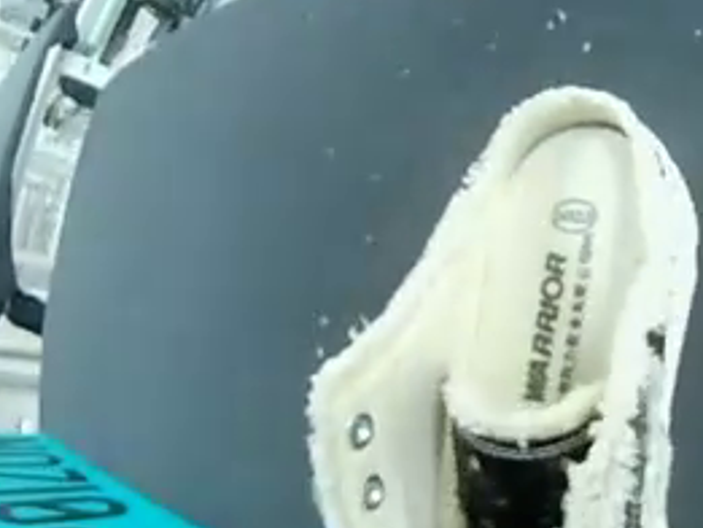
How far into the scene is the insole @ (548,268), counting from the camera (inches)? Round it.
7 inches
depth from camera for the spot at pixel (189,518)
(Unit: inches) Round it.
13 inches
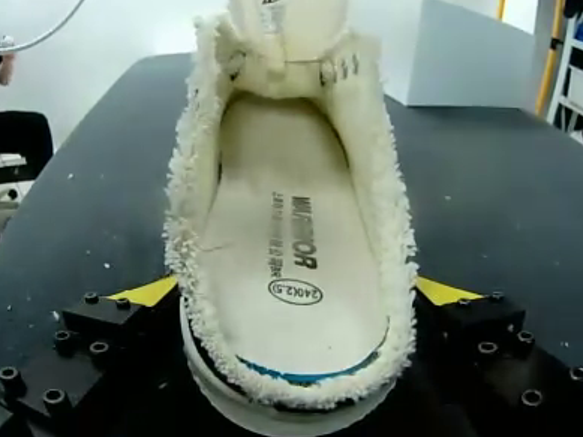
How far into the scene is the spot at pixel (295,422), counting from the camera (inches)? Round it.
3 inches
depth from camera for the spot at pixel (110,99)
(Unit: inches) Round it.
13 inches
